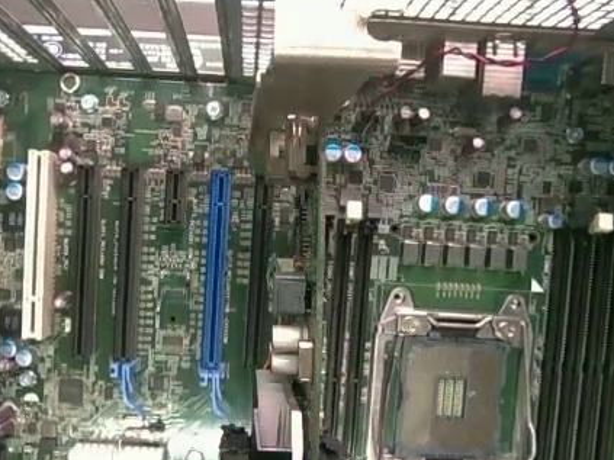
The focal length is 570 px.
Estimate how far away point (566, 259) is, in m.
0.27
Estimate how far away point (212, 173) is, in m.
0.26
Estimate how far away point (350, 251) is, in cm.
26.6
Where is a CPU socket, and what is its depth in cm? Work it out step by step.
Pixel: (450, 422)
Endpoints: (370, 393), (528, 402)
Size in pixels = sqrt((528 - 370)^2 + (402 - 393)^2) = 158 px
Real size: about 7.7 cm
Distance from the camera = focal length * real size / size in pixels = 570 * 7.7 / 158 = 27.8 cm
